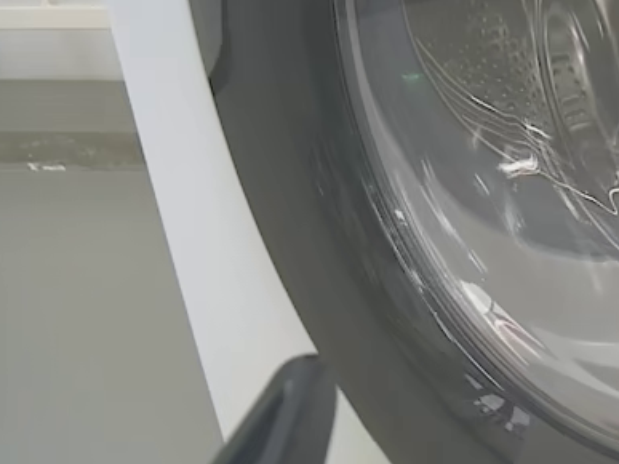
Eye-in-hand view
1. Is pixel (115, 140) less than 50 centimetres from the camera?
No
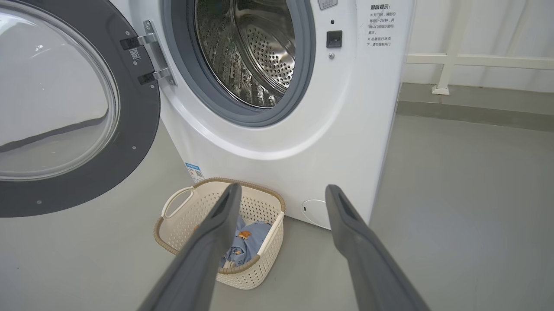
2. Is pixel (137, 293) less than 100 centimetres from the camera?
Yes
